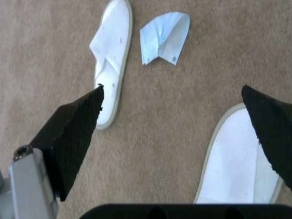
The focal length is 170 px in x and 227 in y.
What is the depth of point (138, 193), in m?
0.34
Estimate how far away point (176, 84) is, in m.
0.35
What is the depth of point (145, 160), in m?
0.35
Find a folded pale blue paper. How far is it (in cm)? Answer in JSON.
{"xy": [164, 37], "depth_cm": 36.8}
